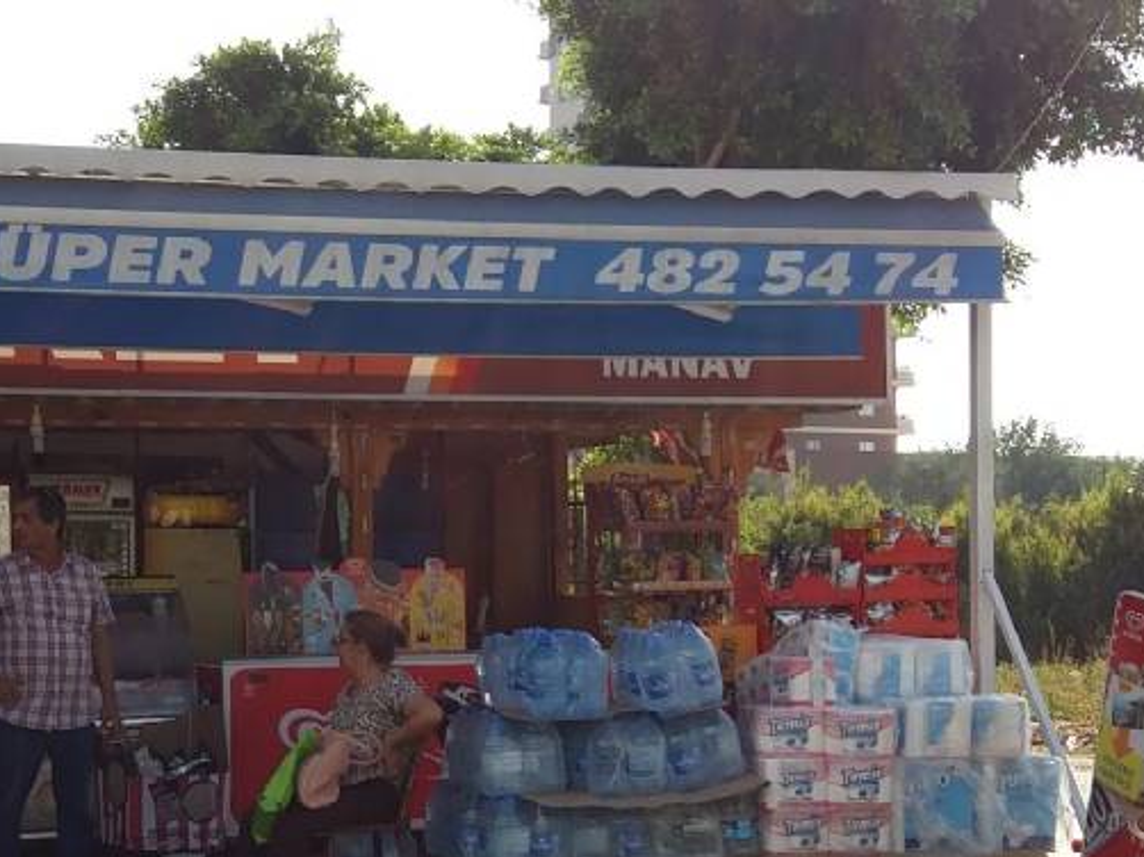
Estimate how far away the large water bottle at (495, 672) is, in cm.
836.7
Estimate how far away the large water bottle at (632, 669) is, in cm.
833.6
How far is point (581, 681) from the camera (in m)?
8.289
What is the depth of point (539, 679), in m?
8.227
